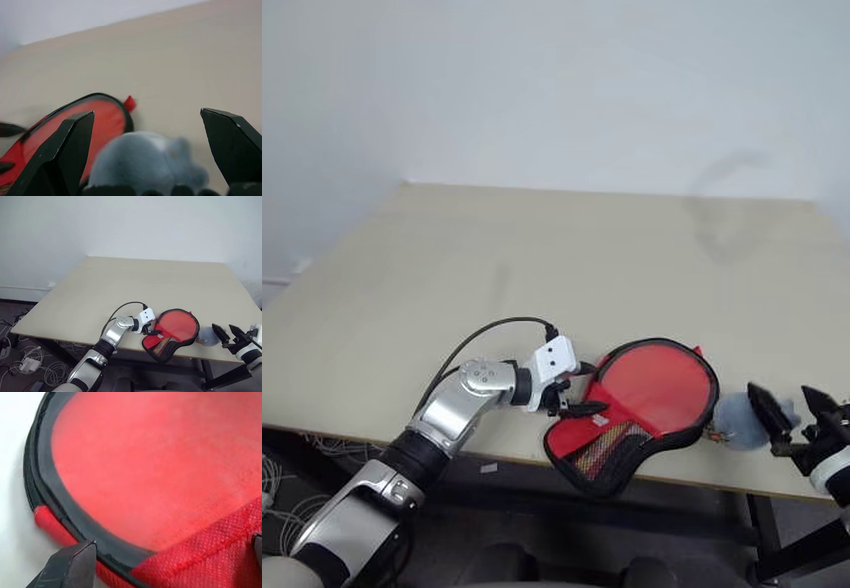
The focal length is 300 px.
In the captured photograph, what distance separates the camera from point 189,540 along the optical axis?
0.11 m

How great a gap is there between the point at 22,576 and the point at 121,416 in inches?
3.92

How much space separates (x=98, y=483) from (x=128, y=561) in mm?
43

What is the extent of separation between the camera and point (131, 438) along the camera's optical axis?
6.17 inches

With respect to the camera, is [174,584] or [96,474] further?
[96,474]

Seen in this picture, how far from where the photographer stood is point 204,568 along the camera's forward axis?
0.325ft

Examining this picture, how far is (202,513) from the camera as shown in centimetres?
11.9

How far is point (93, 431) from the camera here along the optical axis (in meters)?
0.16

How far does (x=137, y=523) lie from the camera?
0.12 metres

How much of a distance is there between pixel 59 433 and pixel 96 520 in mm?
62

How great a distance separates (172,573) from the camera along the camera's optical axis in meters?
0.10

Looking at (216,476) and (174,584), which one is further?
(216,476)

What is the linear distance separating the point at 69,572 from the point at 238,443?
0.350ft

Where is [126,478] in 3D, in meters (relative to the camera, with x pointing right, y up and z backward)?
(-0.002, 0.005, -0.138)

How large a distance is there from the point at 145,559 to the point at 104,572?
0.052 feet

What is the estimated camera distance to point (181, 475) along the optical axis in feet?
0.45

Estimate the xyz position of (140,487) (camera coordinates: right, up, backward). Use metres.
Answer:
(0.004, 0.001, -0.134)

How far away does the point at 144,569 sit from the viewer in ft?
0.33

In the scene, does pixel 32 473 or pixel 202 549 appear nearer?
pixel 202 549

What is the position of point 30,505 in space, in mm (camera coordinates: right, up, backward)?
(-48, -8, -141)

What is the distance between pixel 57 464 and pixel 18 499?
0.03 metres
